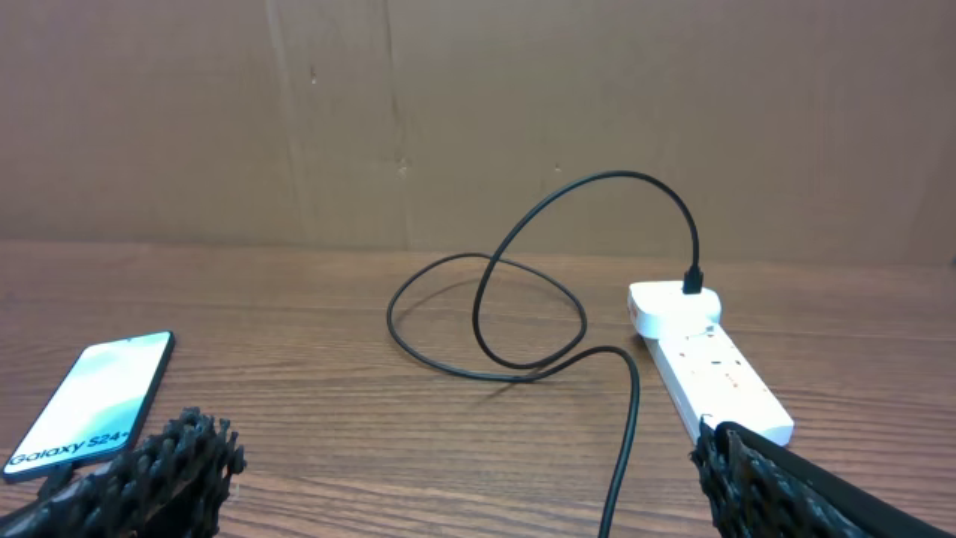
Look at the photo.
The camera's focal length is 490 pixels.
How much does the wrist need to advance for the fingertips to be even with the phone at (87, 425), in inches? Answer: 7.9 in
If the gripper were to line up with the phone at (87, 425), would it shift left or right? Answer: Left
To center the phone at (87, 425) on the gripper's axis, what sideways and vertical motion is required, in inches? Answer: 11.3 in to the left; 7.2 in down
